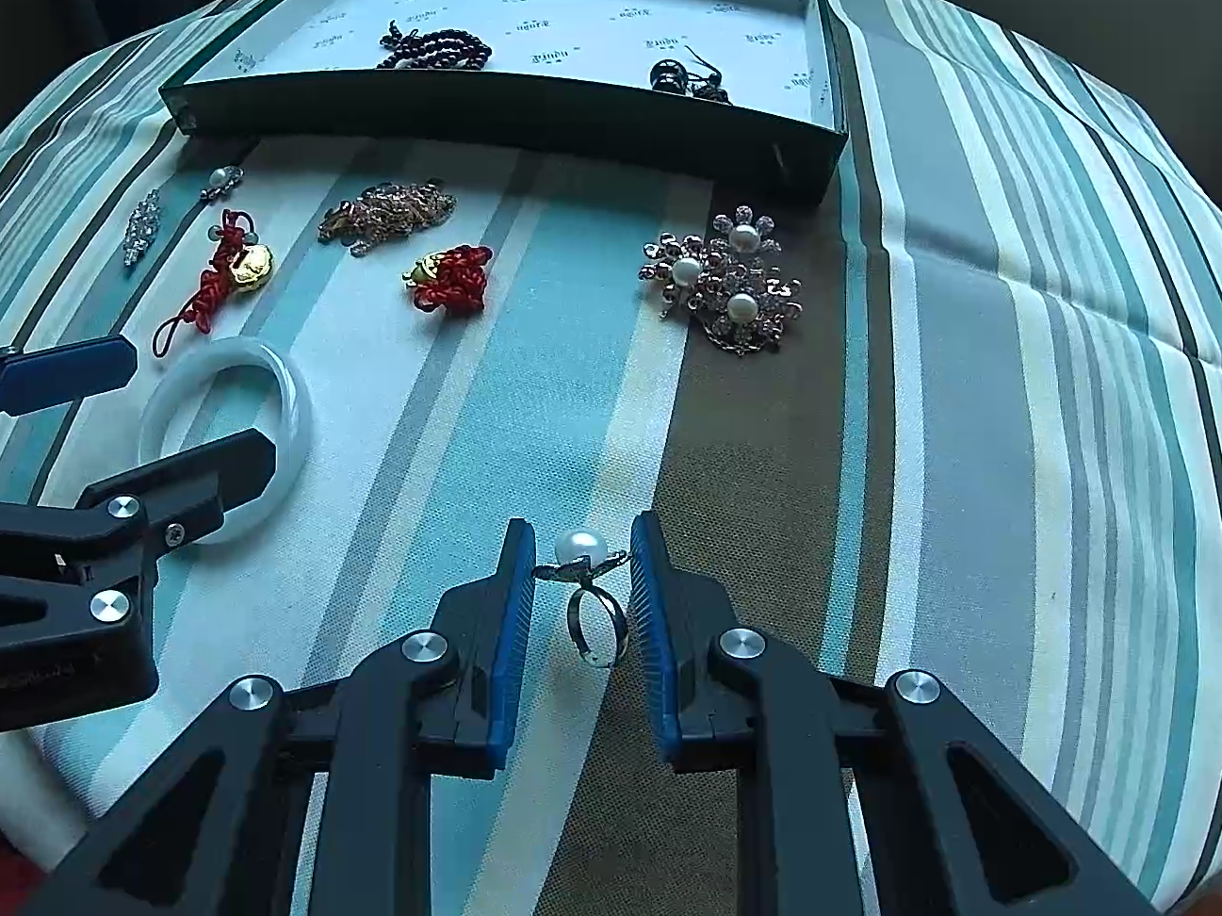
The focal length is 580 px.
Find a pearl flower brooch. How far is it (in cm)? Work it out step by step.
Position in the image: (741, 303)
Opposite edges: (704, 239), (745, 353)
Span in pixels = sqrt((745 - 704)**2 + (353 - 239)**2) = 121 px
Physical span ~ 3.7 cm
Distance = focal length * physical span / span in pixels = 580 * 3.7 / 121 = 17.7 cm
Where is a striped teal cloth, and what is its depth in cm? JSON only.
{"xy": [1018, 461], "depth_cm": 14.6}
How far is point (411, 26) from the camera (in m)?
0.277
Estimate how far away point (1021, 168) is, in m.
0.219
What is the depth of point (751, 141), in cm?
18.2
